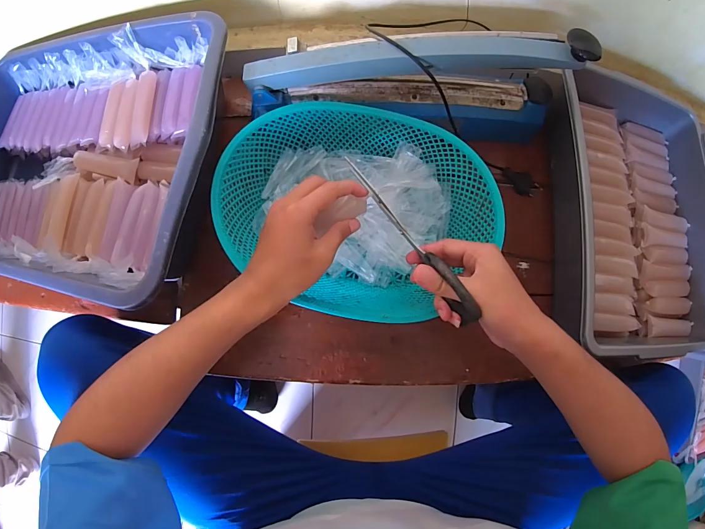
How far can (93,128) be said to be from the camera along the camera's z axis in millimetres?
429

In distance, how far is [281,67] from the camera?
0.376 m

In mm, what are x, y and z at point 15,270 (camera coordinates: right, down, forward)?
(-385, 8, 310)

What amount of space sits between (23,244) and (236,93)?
0.374 m

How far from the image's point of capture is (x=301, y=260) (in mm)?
324

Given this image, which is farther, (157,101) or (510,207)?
(510,207)

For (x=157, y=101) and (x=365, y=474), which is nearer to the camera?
(x=157, y=101)

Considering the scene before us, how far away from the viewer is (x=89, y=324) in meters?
0.358

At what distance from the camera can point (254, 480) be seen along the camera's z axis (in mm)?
408

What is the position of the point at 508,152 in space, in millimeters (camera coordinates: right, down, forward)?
(243, -172, 539)

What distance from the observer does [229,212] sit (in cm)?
39.7

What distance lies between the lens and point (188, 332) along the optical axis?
0.298 metres

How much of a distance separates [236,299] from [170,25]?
365mm

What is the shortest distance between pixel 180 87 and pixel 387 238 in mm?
339

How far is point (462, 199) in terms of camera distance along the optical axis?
44.1 centimetres

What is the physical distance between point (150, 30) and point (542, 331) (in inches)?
22.17

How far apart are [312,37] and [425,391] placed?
0.682 metres

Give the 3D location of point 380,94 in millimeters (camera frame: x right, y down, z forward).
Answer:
(36, -204, 427)

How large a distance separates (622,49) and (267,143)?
0.581 metres

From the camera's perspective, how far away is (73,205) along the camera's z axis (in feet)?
1.339
